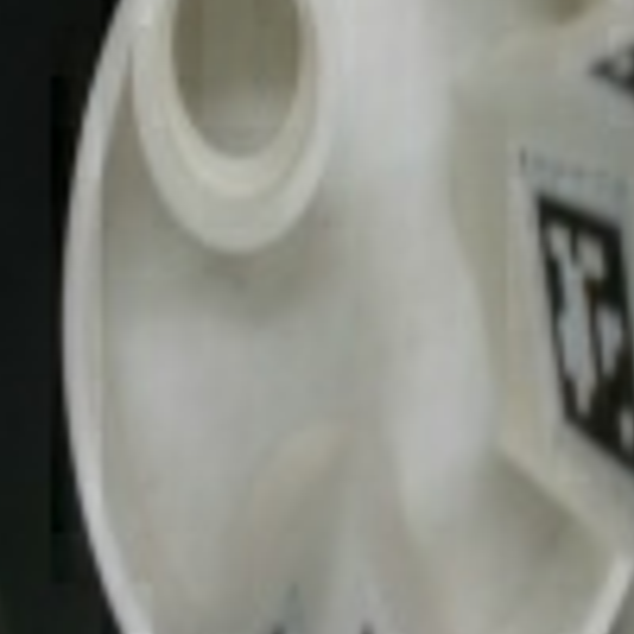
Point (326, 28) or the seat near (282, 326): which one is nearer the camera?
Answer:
Point (326, 28)
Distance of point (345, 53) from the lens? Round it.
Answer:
Approximately 18 centimetres
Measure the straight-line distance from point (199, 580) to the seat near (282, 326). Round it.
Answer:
Approximately 3 centimetres
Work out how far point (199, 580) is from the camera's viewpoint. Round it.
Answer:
Approximately 19 centimetres
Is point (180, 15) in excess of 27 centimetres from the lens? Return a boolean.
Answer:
False
